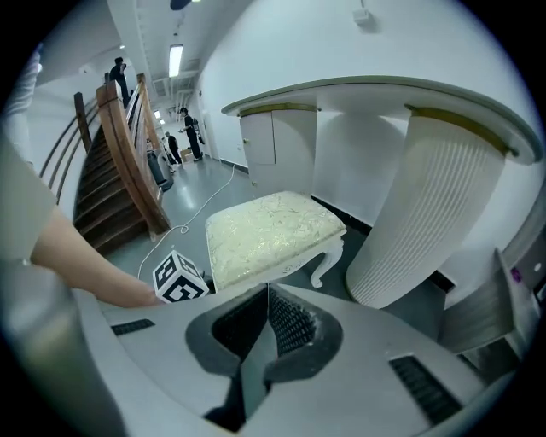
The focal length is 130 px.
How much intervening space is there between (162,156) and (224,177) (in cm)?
114.3

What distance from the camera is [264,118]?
45.5 cm

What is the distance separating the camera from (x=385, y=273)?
1.202 ft

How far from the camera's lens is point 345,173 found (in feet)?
2.56

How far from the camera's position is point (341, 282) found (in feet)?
1.95

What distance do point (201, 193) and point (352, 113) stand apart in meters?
1.68

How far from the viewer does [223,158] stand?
97.55 inches

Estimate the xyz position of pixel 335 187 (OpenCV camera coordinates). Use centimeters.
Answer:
(46.9, -24.2, 89.7)

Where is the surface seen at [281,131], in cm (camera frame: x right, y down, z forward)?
(3.7, -37.3, 48.1)

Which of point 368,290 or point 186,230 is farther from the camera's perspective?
point 186,230

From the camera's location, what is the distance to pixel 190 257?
2.513 feet

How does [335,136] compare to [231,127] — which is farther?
[231,127]

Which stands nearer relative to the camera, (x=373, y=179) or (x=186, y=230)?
(x=373, y=179)

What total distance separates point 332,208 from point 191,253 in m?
1.12

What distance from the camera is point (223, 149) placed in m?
2.25

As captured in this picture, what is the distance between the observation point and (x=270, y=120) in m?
0.46

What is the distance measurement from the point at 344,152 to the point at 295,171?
410 millimetres

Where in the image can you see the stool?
(269, 230)

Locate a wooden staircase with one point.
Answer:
[119, 145]
